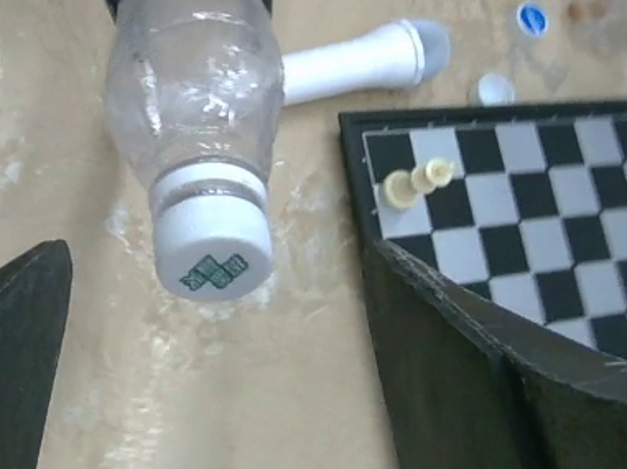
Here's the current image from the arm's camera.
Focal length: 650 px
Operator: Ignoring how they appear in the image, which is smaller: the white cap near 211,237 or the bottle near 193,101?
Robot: the white cap
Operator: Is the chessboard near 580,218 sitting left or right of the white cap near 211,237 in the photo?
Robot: right
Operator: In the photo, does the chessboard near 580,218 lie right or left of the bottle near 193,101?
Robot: right
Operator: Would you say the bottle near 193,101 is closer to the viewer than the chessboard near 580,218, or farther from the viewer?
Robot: closer
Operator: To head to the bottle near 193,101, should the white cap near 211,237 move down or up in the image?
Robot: up
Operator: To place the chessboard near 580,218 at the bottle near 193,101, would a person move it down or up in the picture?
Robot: up
